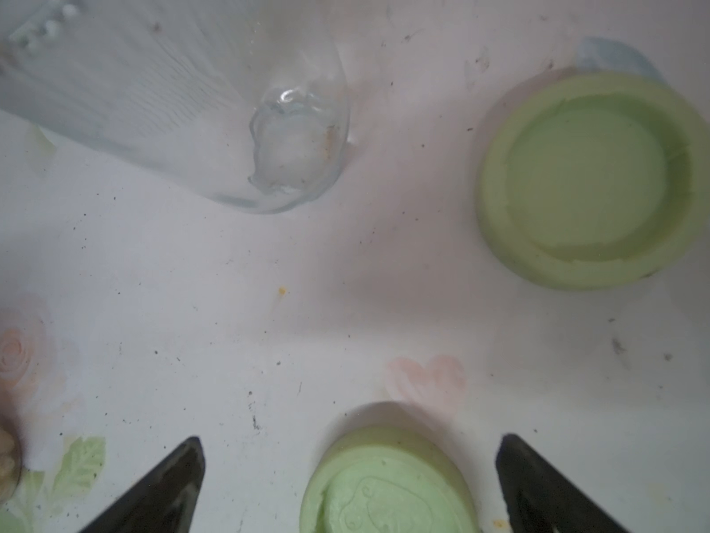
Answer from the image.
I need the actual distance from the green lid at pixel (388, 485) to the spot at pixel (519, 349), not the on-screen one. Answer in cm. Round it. 8
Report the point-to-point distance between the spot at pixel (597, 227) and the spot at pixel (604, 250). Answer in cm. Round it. 1
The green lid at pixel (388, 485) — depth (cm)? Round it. 13
